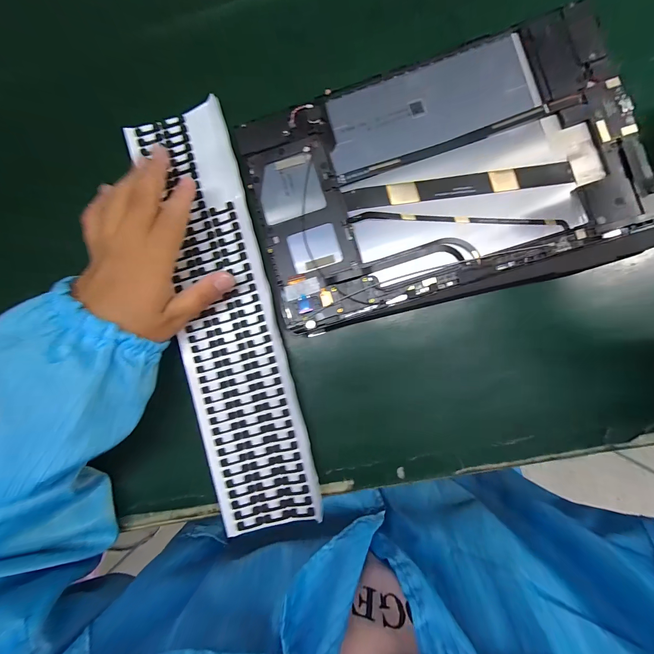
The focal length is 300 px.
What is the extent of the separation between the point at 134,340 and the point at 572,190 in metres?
0.286

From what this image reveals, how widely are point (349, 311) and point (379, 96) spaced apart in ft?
0.474

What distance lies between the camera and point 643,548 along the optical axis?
0.176m

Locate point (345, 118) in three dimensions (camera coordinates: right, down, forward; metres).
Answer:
(0.013, -0.140, 0.198)

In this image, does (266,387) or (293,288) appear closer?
(293,288)

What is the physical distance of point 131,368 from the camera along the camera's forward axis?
18.3 cm

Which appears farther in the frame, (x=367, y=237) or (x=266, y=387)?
(x=266, y=387)

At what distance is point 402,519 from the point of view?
22.3cm

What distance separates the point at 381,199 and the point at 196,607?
0.272 m

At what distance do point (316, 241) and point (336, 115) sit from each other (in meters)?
0.086

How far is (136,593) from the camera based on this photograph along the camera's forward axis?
18.1 cm

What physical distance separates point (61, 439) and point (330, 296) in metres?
0.166

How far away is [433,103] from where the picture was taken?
0.194 m

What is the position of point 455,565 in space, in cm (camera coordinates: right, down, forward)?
(7.4, 13.8, 17.1)

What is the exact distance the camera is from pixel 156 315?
183 millimetres

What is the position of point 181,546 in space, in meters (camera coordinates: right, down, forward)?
(-0.113, 0.169, 0.229)

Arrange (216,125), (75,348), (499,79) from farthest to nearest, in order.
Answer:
(216,125) > (499,79) > (75,348)

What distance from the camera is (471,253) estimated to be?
18.8cm

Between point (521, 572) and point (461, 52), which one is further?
point (461, 52)

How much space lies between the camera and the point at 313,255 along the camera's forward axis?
0.650 feet

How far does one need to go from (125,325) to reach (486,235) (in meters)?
0.228

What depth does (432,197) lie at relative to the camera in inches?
7.61

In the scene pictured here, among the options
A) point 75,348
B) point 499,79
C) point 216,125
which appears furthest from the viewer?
point 216,125
